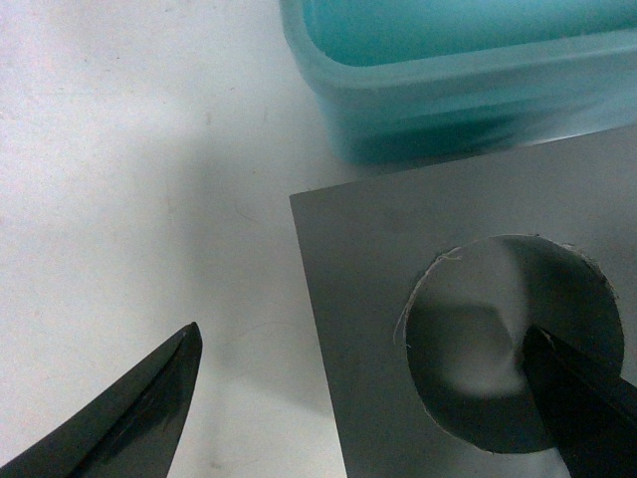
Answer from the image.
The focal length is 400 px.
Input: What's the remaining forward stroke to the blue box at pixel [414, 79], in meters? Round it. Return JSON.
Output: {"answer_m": 0.01}
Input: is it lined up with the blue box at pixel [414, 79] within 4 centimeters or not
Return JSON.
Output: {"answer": false}
